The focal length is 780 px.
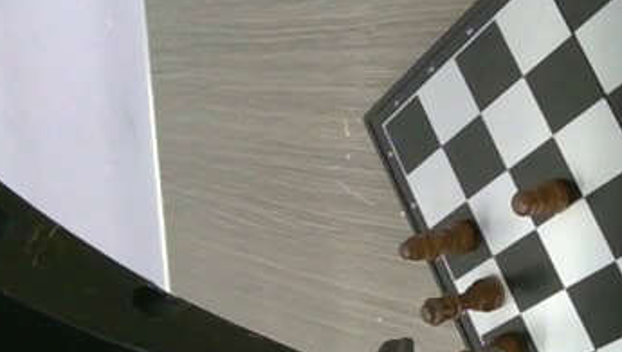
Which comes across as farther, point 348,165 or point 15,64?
point 15,64

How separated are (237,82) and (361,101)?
0.438 feet

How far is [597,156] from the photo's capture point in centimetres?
32.5

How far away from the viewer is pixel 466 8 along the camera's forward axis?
0.399 metres

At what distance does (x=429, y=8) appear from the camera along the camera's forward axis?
0.420 m

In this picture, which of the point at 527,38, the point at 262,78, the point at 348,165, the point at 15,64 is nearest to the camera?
the point at 527,38

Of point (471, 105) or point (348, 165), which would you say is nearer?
point (471, 105)

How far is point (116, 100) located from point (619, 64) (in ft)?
1.736

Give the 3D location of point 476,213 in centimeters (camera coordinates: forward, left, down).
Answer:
(38.5, -8.4, 1.9)

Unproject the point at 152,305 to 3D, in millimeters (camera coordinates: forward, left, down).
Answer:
(160, 30, 26)

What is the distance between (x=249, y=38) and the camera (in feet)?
1.825

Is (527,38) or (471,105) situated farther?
(471,105)

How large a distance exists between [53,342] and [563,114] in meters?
0.251

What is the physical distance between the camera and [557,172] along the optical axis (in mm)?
343

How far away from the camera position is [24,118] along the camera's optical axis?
2.315ft

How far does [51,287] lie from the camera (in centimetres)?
15.3

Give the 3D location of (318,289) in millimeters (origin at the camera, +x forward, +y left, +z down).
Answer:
(529, -7, 77)

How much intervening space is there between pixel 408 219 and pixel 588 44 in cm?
14.4

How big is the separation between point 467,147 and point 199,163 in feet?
0.972

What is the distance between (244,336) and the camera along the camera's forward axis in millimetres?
158

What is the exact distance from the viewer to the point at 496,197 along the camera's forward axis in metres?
0.374

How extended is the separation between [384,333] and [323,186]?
0.335 ft

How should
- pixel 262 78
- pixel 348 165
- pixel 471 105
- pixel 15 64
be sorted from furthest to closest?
1. pixel 15 64
2. pixel 262 78
3. pixel 348 165
4. pixel 471 105
